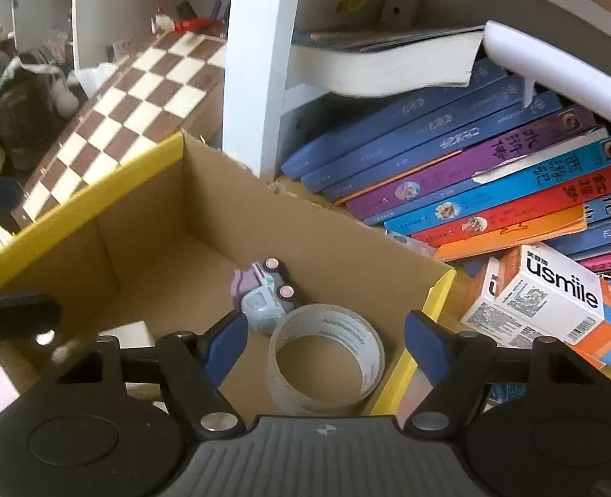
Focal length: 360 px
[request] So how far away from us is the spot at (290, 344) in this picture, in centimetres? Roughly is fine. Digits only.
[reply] 29
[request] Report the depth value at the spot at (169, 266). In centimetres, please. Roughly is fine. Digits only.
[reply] 33
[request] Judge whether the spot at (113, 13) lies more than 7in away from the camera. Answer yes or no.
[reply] Yes
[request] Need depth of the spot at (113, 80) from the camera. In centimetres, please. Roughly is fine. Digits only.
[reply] 32
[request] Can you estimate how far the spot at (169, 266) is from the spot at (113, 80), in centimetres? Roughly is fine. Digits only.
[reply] 21
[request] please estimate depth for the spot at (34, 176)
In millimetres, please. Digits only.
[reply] 292
